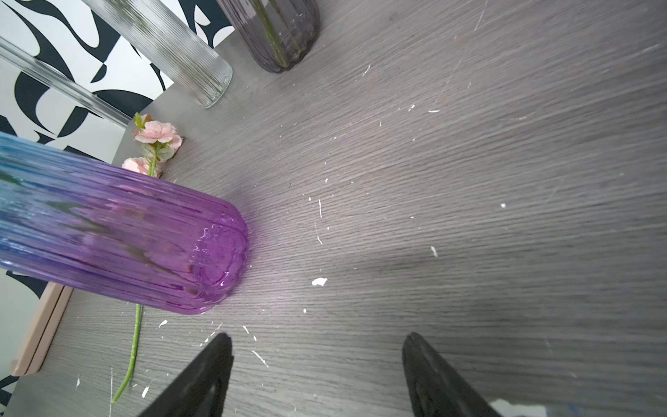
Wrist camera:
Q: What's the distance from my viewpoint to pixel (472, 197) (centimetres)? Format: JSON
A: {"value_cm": 13.2}
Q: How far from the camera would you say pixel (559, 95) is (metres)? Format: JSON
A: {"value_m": 0.126}
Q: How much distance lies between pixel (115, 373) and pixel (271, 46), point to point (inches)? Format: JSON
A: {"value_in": 16.1}
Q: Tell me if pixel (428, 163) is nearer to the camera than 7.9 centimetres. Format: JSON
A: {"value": false}
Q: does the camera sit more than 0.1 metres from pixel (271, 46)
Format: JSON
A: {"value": true}
